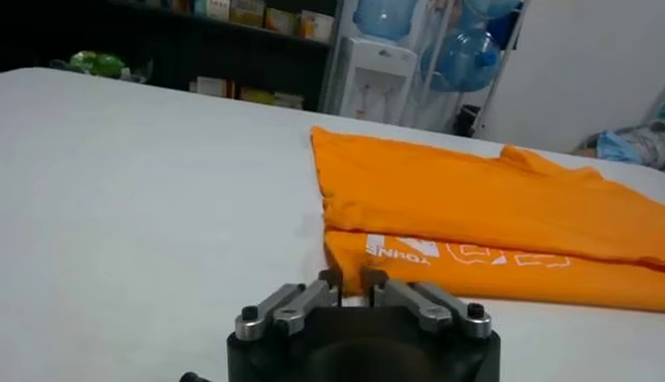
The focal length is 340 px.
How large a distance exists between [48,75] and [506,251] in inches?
24.63

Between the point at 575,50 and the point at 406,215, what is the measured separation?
7.284ft

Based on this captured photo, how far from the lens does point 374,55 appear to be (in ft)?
4.71

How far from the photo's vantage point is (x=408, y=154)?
1.581 ft

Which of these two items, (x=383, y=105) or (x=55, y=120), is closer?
(x=55, y=120)

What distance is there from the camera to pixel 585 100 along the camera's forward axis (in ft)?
6.82

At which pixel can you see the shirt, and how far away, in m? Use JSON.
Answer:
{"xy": [478, 208], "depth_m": 0.373}

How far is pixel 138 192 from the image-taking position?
0.28m

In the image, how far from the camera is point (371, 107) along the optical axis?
1.58 m

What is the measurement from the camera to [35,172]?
26.9cm

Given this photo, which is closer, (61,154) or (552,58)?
(61,154)

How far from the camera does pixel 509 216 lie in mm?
369

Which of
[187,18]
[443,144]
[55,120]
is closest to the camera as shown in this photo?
[55,120]

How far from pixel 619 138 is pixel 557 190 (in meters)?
2.17

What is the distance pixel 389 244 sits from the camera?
0.27m

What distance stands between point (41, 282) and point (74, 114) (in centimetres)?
28.0

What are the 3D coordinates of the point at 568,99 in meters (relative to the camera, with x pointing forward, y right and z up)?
(2.061, 1.422, 0.580)

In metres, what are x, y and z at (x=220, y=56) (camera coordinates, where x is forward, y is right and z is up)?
(1.684, -0.570, 0.682)
